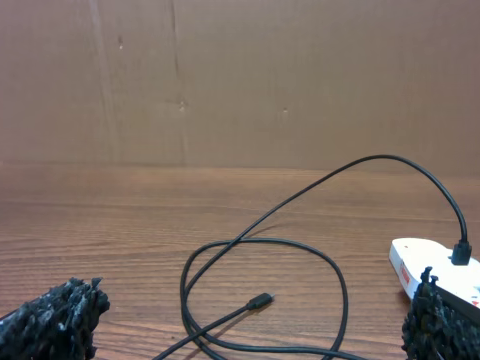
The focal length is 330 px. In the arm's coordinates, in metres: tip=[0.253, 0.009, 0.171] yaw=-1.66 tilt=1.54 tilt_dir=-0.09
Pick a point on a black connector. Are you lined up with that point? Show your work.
Black connector: pixel (462, 251)
Going straight down, the gripper lands: below the image
Error right in the image ≈ 0.184 m
Error up in the image ≈ 0.162 m
Image right, in the arm's axes = (cos(yaw), sin(yaw)) = (cos(-1.66), sin(-1.66)) = (-0.089, -0.996)
Image up, in the arm's axes = (-sin(yaw), cos(yaw)) = (0.996, -0.089)
Move = error right × image right + error up × image up = 0.184 × (-0.089, -0.996) + 0.162 × (0.996, -0.089) = (0.145, -0.198) m
Goal = tip + move = (0.253, 0.009) + (0.145, -0.198) = (0.398, -0.189) m
Distance to move = √(0.145² + (-0.198)²) = 0.245 m
Lined up (within 0.02 m)? 0.245 ≥ 0.02, so no
